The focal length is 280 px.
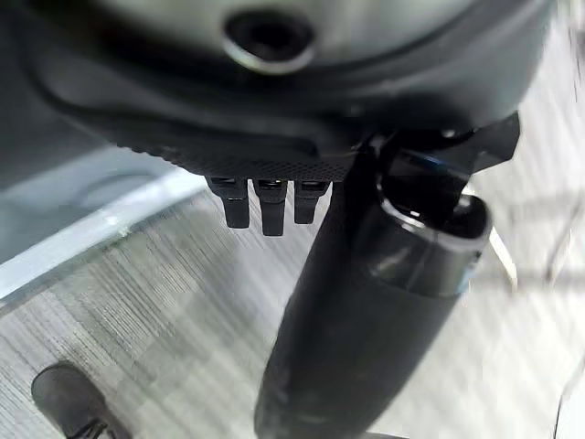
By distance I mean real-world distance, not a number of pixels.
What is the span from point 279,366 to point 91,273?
1.645 feet

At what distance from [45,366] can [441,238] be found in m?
0.590

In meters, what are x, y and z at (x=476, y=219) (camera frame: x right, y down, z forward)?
(0.037, -0.002, 0.060)

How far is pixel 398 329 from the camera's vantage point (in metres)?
0.066

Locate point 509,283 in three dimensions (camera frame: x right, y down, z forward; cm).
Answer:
(70.3, 18.2, 95.2)

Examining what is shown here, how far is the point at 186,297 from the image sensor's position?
51.1cm

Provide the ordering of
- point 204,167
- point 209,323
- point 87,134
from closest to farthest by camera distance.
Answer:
1. point 204,167
2. point 87,134
3. point 209,323

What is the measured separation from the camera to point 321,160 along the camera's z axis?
69mm

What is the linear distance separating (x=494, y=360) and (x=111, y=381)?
100.7 centimetres

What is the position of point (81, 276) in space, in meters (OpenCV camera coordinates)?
(-0.360, 0.075, 0.445)

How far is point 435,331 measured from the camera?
69mm

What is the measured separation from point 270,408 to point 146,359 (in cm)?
49.5

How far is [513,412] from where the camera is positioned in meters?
0.865

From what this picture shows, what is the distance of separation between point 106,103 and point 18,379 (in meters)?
0.568

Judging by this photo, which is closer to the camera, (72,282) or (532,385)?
(72,282)

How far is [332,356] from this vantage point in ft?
0.241

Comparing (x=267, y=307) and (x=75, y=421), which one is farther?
(x=267, y=307)

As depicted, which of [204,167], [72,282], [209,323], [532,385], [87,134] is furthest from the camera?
[532,385]

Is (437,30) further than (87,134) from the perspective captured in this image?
No

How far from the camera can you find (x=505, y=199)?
1.008 m

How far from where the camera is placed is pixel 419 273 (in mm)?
59

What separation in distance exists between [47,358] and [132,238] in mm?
212

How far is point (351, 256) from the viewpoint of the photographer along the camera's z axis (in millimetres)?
63
